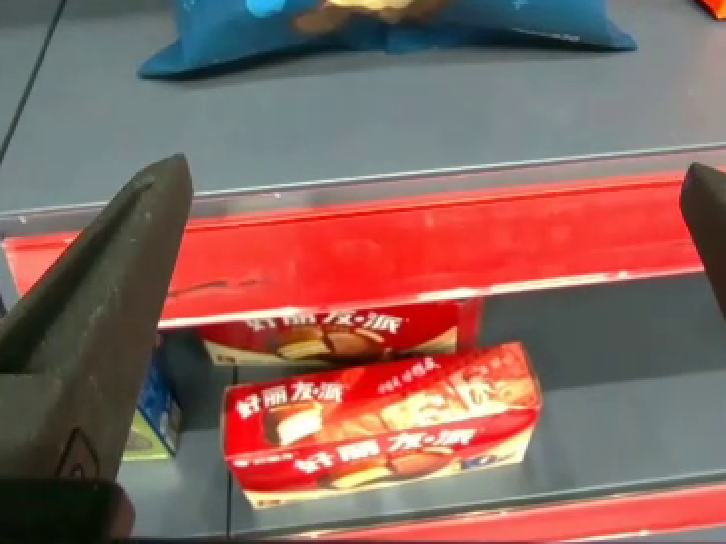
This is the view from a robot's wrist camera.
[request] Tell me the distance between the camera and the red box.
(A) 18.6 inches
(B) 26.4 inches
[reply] (A) 18.6 inches
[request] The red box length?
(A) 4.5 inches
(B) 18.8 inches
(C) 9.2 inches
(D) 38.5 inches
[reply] (C) 9.2 inches
